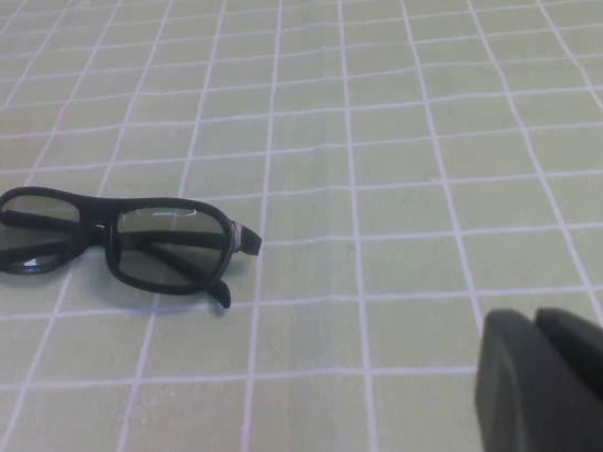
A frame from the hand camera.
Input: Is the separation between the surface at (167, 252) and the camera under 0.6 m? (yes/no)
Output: yes
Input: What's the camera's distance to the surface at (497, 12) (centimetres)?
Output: 48.6 cm
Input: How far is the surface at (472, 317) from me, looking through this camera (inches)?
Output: 11.2 in
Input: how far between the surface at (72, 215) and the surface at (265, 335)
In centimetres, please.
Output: 13.2 cm
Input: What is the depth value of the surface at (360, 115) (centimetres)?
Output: 40.9 cm
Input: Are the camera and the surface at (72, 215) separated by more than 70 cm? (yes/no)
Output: no
